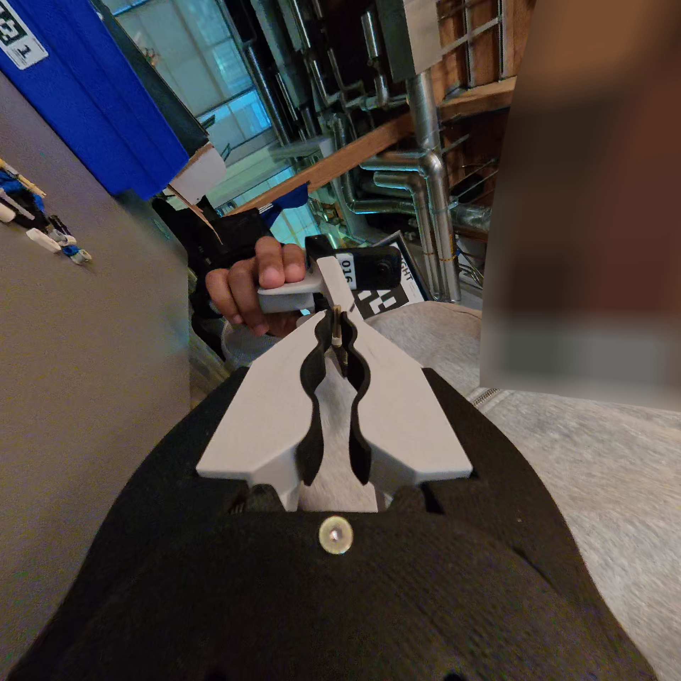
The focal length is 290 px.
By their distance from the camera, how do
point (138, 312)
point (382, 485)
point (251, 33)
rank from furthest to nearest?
1. point (251, 33)
2. point (138, 312)
3. point (382, 485)

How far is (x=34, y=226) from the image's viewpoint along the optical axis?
0.165 m

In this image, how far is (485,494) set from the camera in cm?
6.0

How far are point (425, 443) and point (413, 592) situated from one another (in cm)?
3.2

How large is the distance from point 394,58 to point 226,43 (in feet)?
14.094

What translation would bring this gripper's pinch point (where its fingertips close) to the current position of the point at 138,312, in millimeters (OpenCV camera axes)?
(-159, -8, 73)

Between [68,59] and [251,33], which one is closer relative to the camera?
[68,59]

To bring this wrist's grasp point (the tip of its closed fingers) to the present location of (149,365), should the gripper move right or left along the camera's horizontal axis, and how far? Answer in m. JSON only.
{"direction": "left", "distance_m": 0.129}

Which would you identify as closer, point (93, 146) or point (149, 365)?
point (149, 365)

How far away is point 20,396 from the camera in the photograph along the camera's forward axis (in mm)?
103

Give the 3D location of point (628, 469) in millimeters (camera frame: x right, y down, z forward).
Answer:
(197, 88, 195)

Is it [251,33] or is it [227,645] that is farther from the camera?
[251,33]

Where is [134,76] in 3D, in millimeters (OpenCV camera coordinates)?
(-209, -268, 290)

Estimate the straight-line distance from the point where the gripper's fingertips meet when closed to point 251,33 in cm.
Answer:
642.7

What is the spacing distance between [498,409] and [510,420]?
0.043 feet

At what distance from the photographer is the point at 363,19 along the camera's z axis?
2.238 metres

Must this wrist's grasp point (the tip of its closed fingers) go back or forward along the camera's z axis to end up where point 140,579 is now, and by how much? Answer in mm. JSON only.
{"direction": "back", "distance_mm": 108}

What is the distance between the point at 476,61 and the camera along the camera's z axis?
8.282 ft

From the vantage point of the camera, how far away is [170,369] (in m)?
0.216

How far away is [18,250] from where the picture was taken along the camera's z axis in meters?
0.146

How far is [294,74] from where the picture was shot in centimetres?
404.0

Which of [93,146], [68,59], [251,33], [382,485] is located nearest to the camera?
[382,485]

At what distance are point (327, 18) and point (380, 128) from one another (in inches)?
71.70

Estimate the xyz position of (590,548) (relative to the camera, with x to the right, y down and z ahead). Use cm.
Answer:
(14.7, 12.3, 16.8)

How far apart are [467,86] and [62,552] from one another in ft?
12.675

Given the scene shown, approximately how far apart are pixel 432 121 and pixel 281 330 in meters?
2.933

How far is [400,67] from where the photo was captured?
2.225m
